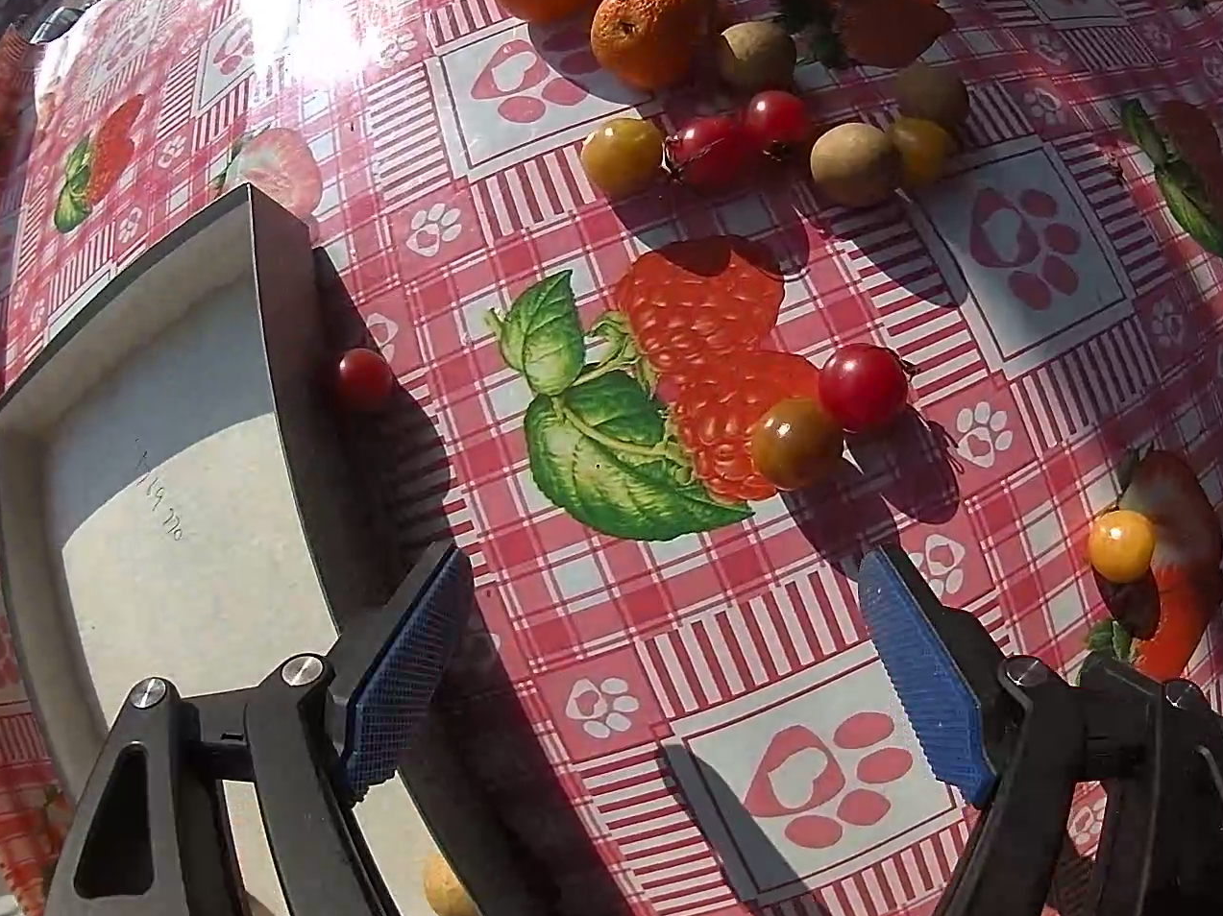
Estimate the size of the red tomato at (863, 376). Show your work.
Real span ≈ 2.2 cm
Edges: (863, 343), (863, 433)
Apparent span = 433 − 343 = 90 px
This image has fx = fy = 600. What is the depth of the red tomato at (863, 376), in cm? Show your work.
Distance = focal length × real span ÷ apparent span = 600 × 2.2 ÷ 90 = 14.7 cm
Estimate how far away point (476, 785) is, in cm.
13.3
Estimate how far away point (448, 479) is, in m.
0.15
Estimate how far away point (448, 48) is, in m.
0.18
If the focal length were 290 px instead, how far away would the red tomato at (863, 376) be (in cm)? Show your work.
Distance = focal length × real span ÷ apparent span = 290 × 2.2 ÷ 90 = 7.1 cm
